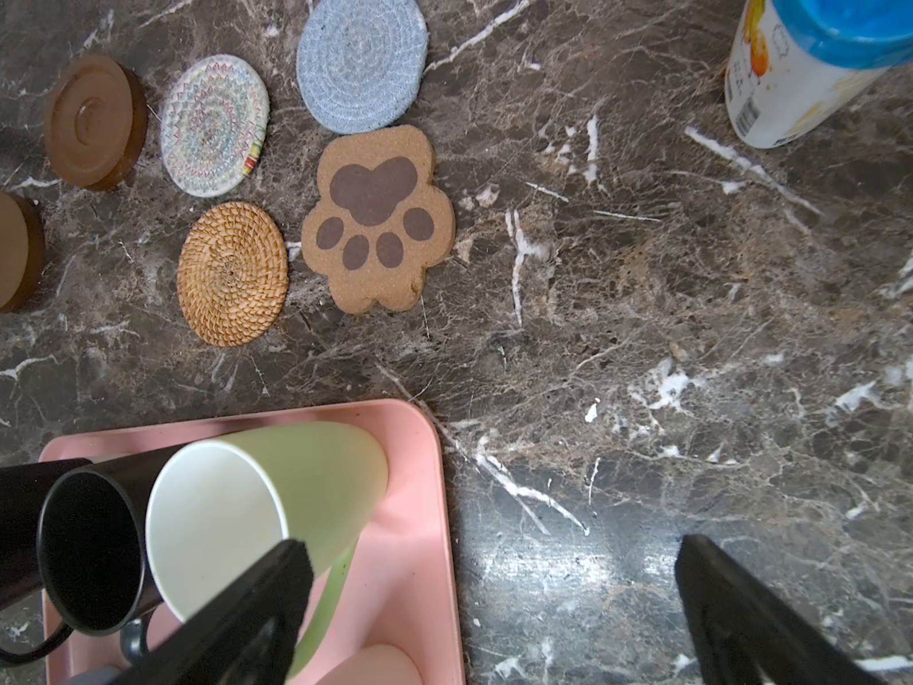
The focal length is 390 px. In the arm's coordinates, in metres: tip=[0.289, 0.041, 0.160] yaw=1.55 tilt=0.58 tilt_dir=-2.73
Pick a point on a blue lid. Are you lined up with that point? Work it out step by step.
Blue lid: pixel (873, 28)
Going straight down, the gripper lands at: (553, 438)
Offset right in the image ≈ 0.114 m
Offset up in the image ≈ 0.143 m
Image right, in the arm's axes = (cos(yaw), sin(yaw)) = (cos(1.55), sin(1.55)) = (0.021, 1.000)
Image up, in the arm's axes = (-sin(yaw), cos(yaw)) = (-1.000, 0.021)
Move = offset right × image right + offset up × image up = 0.114 × (0.021, 1.000) + 0.143 × (-1.000, 0.021) = (-0.141, 0.117) m
Target = tip + move = (0.289, 0.041) + (-0.141, 0.117) = (0.148, 0.158) m
Length of the move = √((-0.141)² + 0.117²) = 0.183 m
Lined up (within 0.02 m)? 0.183 ≥ 0.02, so no
